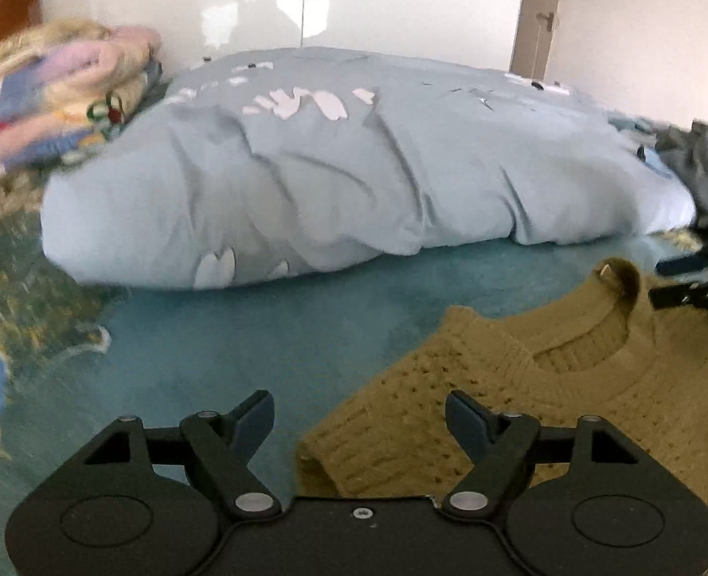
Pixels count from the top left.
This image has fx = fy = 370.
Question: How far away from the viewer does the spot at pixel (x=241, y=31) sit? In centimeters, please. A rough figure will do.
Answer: Roughly 109 centimeters.

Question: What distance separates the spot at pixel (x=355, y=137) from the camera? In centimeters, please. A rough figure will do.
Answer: Maybe 25 centimeters.

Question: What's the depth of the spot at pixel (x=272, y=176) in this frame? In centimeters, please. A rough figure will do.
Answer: It's about 23 centimeters away.

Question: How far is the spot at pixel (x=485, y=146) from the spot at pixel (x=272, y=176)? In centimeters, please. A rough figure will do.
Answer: Roughly 17 centimeters.

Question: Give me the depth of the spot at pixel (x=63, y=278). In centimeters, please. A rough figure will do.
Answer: The camera is 24 centimeters from the spot at pixel (x=63, y=278).

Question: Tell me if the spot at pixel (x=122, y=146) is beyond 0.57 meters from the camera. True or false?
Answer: false

